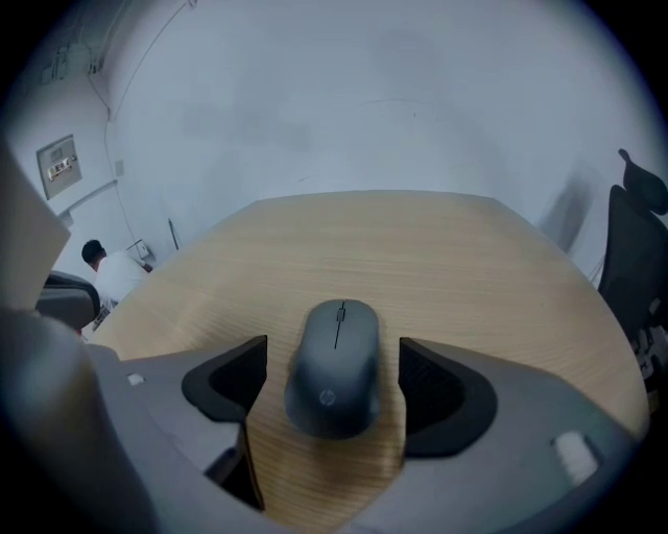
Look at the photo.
Guess how far the spot at (384, 326) is from the lens.
14.1 centimeters

Guess how far the spot at (273, 186) is from the lens.
61.7 centimeters

Guess how far the spot at (452, 315) is from the lens.
13.6 centimeters

Guess how far the spot at (265, 258) is from the lens.
26.1 centimeters

Guess how far the spot at (270, 328) is from the lens.
15.4 centimeters

Guess how far the spot at (458, 258) is from the lens.
19.9 centimeters

Please tell me the depth of the spot at (382, 202) as seen from the camera.
41.0 centimeters

What's the 3D distance the spot at (270, 328) to the spot at (458, 258)?
26.8 centimeters

